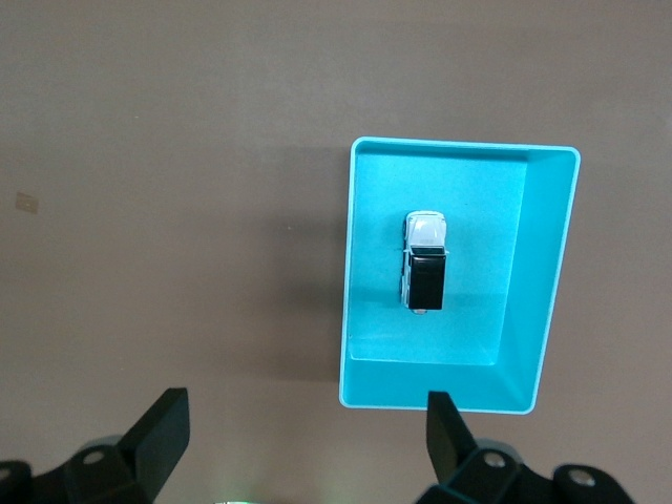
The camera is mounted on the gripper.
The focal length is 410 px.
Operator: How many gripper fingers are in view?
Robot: Two.
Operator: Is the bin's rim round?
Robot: No, it's roughly rectangular.
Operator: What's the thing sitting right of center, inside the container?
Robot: It's a small white and black toy vehicle.
Operator: Estimate the distance from the camera to point (266, 267). (Unit: inches) Number only.
Robot: 22
Operator: 43 in — is the turquoise bin near (537, 284) closer than that to the camera? Reply YES or NO.
Robot: YES.
Operator: Tell me if the white jeep toy near (425, 261) is beyond 8.8 in from the camera. Reply YES or NO.
Robot: YES.
